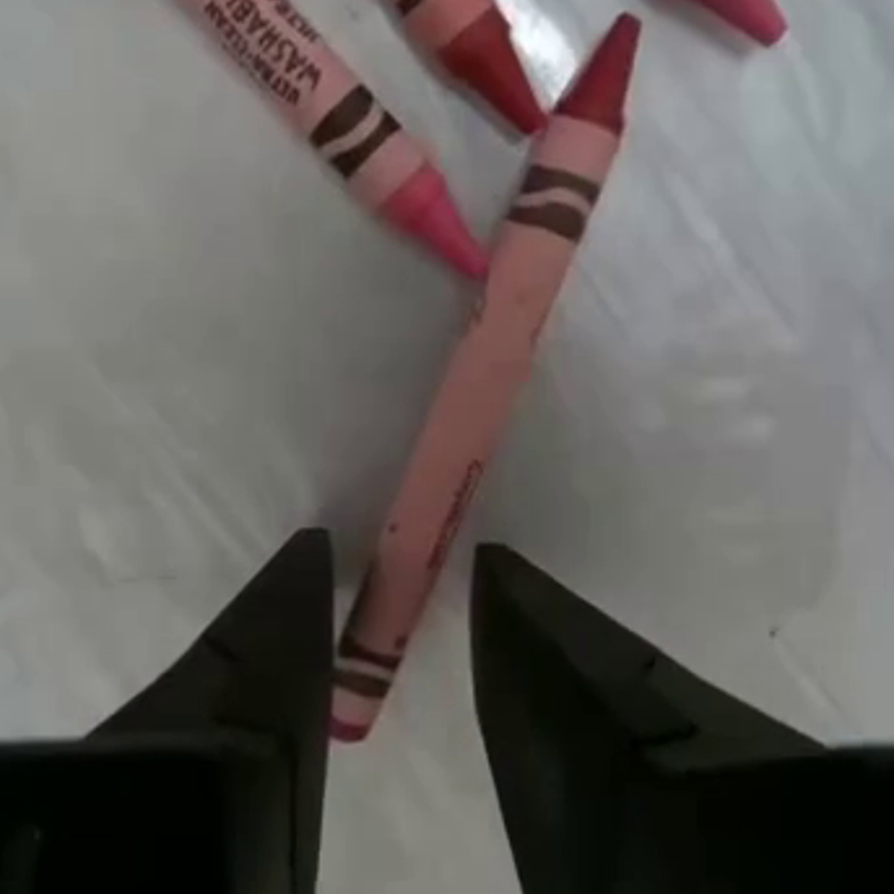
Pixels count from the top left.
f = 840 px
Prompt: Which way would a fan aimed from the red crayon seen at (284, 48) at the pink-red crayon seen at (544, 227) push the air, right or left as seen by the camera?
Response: Right.

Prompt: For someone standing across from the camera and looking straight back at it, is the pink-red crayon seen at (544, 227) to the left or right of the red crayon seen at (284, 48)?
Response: Left.

